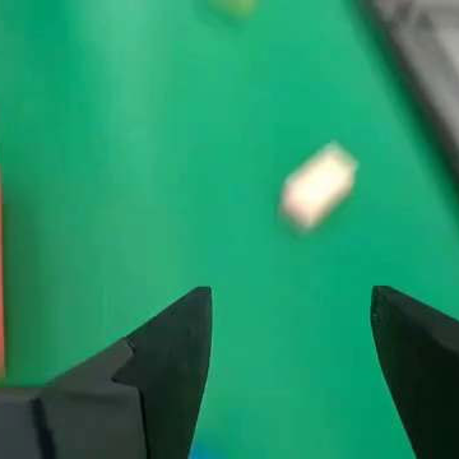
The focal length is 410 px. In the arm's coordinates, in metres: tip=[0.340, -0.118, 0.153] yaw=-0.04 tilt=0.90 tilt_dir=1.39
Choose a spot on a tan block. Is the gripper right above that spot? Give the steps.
Tan block: at (319, 185)
Where the gripper would land: (220, 394)
Error right in the image ≈ 0.068 m
Error up in the image ≈ 0.149 m
Image right, in the arm's axes = (cos(yaw), sin(yaw)) = (cos(-0.04), sin(-0.04)) = (0.999, -0.040)
Image up, in the arm's axes = (-sin(yaw), cos(yaw)) = (0.040, 0.999)
Move = error right · image right + error up · image up = 0.068 · (0.999, -0.040) + 0.149 · (0.040, 0.999) = (0.074, 0.146) m
Target = tip + move = (0.340, -0.118) + (0.074, 0.146) = (0.414, 0.028) m
Distance to move = √(0.074² + 0.146²) = 0.164 m
Lined up (within 0.02 m)? 0.164 ≥ 0.02, so no
